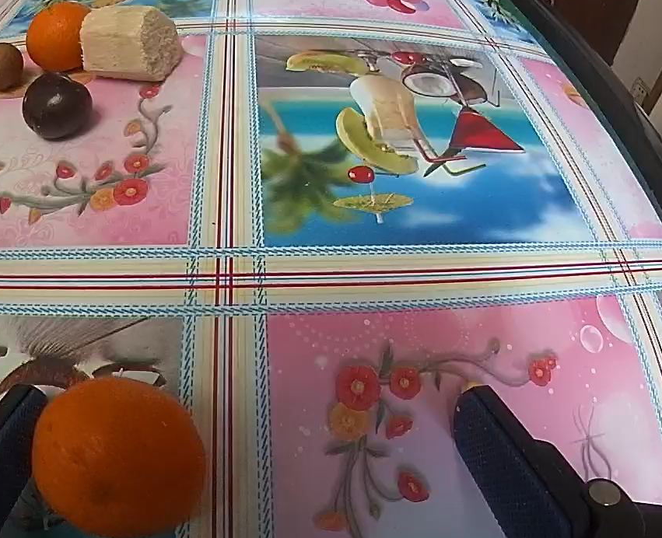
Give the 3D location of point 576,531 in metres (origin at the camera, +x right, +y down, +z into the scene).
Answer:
(0.041, 0.042, 0.062)

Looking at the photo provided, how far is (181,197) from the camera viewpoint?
0.482ft

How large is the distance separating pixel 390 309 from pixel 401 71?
124 mm

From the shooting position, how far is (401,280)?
14.0 centimetres

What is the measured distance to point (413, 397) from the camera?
4.72 inches

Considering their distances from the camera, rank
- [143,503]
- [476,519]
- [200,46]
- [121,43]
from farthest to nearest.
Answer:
1. [200,46]
2. [121,43]
3. [476,519]
4. [143,503]

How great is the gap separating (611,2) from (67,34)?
4.946 ft

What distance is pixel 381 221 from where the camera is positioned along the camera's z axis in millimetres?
152

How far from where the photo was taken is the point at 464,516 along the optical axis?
10.3cm

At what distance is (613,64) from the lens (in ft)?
4.212

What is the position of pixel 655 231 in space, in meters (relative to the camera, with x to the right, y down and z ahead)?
(0.142, -0.014, 0.172)

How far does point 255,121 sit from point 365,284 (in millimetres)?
78

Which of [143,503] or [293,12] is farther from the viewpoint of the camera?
[293,12]

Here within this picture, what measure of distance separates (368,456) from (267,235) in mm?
71

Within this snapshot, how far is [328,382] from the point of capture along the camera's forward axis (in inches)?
4.70

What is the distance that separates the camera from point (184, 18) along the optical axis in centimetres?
21.5

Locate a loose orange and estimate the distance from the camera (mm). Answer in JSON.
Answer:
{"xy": [118, 459], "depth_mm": 74}

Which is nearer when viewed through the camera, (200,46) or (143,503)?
(143,503)
